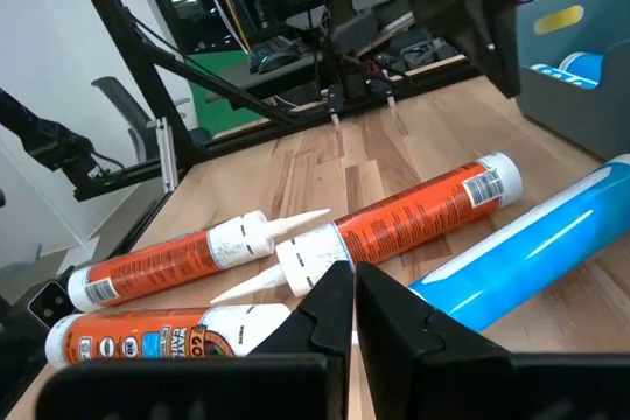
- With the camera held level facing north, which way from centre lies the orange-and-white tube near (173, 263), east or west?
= west
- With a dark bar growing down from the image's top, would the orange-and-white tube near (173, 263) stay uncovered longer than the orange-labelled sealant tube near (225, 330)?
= no
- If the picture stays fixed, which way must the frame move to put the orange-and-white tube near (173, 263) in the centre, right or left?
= left
